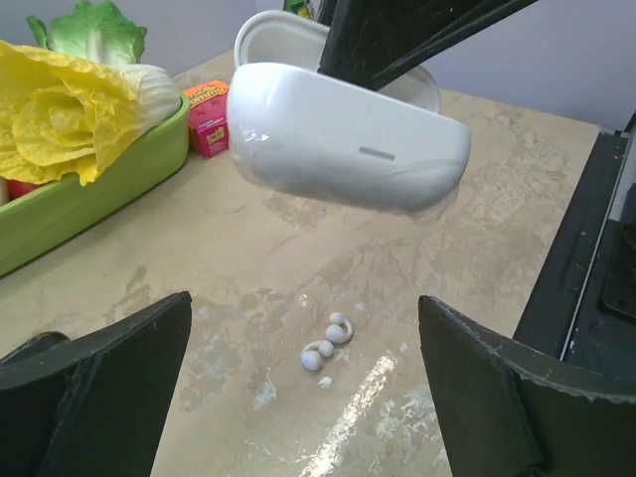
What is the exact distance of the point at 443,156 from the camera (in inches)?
3.89

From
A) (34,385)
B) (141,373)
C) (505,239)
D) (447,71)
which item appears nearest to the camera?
(34,385)

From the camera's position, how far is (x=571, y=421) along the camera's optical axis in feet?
0.191

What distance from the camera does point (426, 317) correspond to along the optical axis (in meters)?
0.135

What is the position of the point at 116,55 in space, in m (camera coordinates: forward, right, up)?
(0.480, -0.260, 0.233)

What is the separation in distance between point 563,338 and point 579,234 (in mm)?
137

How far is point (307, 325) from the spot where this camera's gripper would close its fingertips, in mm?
198

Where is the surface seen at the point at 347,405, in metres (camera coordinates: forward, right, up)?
(0.289, 0.017, -0.123)

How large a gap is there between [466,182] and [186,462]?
0.403 meters

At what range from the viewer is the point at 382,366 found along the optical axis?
310mm

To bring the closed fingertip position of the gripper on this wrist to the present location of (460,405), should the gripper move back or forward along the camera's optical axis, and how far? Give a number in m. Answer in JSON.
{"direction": "back", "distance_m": 0.046}

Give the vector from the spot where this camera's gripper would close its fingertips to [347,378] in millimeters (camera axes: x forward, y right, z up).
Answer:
(156, 26, -83)

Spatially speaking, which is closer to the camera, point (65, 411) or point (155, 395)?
point (65, 411)

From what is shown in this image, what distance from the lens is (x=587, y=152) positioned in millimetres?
496

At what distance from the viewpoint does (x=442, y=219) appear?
16.72 inches

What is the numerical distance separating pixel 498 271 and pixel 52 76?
1.441 ft

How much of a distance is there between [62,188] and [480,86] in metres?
0.617

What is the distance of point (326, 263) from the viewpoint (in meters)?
0.389

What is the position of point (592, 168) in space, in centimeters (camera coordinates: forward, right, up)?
(47.7, 33.4, 9.1)

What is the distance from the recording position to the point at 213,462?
0.874 ft

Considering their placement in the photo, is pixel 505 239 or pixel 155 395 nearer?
pixel 155 395

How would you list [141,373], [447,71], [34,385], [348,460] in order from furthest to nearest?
[447,71] > [348,460] > [141,373] > [34,385]

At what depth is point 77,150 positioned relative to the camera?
0.365 m

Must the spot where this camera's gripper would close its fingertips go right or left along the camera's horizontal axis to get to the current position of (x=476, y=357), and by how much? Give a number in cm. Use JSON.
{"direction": "right", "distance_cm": 4.5}

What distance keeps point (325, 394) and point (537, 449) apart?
24.6 centimetres

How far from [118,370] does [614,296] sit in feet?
1.269

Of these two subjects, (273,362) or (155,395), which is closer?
(155,395)
